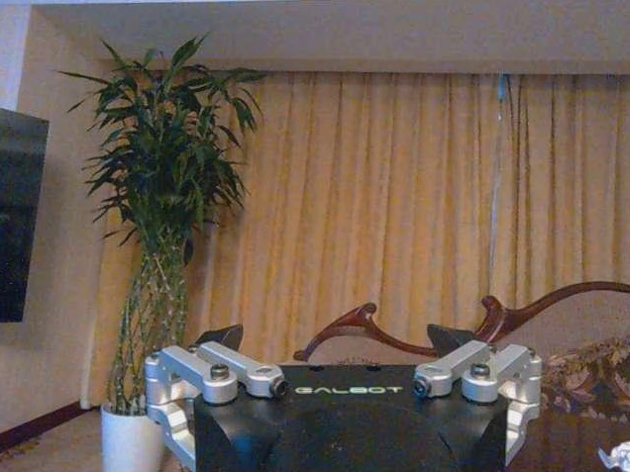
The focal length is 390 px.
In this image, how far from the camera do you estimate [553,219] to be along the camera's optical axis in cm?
229.8

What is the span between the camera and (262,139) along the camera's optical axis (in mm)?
2564

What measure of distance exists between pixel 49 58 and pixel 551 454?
2.675m

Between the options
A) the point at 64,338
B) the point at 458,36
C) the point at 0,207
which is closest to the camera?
the point at 0,207

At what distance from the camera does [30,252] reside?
1749mm

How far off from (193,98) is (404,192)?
4.319 ft

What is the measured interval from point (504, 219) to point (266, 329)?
1.591 m

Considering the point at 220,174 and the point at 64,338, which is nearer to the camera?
the point at 220,174

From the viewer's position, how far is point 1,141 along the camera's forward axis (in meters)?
1.688

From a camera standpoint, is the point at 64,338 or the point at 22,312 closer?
the point at 22,312

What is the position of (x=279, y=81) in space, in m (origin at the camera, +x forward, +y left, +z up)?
(2.601, 0.235, 1.029)

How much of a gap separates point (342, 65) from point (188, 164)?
1.185m

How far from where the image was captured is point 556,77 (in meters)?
2.398

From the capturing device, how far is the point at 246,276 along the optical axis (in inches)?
97.40

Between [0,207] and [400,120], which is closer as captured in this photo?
[0,207]

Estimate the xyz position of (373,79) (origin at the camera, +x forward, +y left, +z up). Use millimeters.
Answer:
(2520, -380, 1011)

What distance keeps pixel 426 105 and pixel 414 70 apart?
0.726ft

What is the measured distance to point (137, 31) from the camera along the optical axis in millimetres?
2144

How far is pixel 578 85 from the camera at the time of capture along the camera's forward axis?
237.5 centimetres

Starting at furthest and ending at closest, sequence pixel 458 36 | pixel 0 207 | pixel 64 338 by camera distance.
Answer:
pixel 64 338, pixel 458 36, pixel 0 207

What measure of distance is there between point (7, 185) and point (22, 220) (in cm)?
15.9

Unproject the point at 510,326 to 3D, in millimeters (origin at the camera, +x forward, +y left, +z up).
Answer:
(1770, -898, -415)

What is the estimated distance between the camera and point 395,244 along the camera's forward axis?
237.8cm
